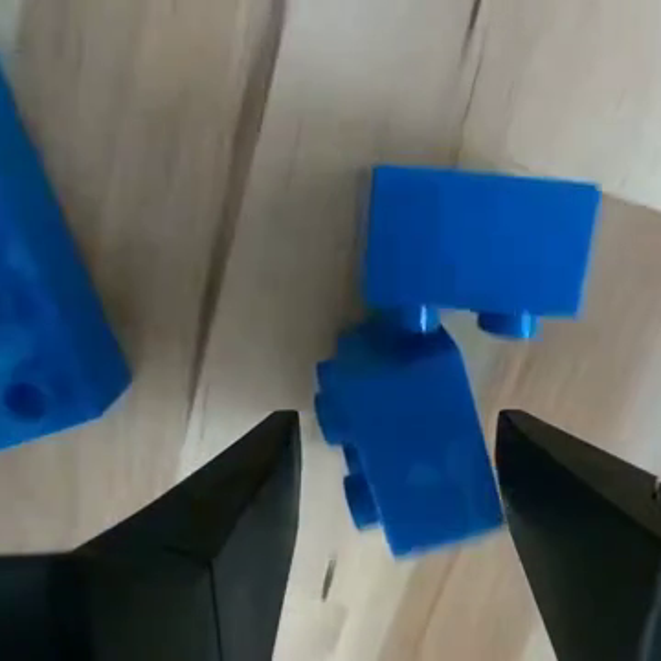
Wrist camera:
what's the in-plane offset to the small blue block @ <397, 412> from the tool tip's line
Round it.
0.00 m left and 0.01 m up.

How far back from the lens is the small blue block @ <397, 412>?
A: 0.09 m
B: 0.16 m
A

